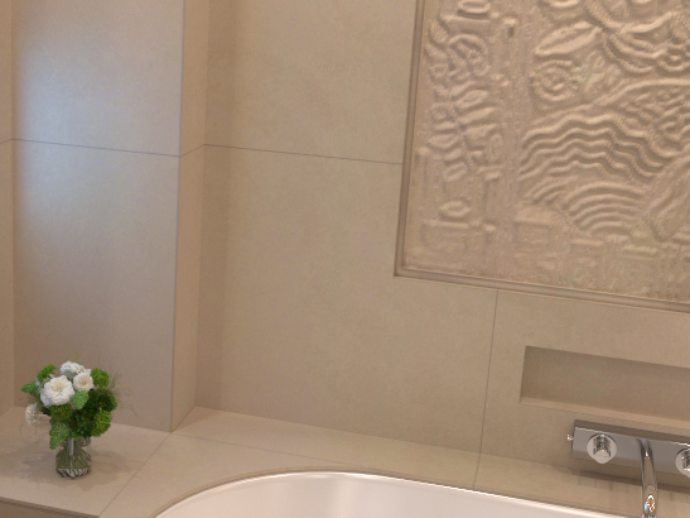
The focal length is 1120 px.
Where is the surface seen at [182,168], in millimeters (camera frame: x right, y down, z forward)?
(-328, -182, 2237)

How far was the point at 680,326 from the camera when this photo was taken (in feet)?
7.40

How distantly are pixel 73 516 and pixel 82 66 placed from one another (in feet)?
2.88

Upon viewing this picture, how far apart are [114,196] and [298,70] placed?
18.0 inches

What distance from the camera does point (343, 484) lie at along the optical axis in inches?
90.3

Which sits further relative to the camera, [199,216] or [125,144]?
[199,216]

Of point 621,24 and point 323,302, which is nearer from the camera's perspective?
point 621,24

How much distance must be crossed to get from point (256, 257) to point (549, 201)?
62 centimetres

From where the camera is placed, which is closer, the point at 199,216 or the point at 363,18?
the point at 363,18

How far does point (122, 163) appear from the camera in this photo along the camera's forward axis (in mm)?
2244

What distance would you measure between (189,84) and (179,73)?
5cm

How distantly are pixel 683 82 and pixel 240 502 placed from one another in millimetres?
1172

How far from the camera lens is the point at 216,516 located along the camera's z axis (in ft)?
7.18

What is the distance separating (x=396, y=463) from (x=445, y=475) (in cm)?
10

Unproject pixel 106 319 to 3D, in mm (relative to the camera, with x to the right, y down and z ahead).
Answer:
(-505, 127, 2343)

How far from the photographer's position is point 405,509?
2286 mm

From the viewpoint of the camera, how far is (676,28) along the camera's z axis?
2.14 meters

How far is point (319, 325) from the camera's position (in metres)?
2.41

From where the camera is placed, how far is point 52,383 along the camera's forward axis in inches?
81.6

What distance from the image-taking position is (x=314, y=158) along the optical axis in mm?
2316

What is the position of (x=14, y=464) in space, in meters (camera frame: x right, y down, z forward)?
(-0.65, 0.41, 2.18)
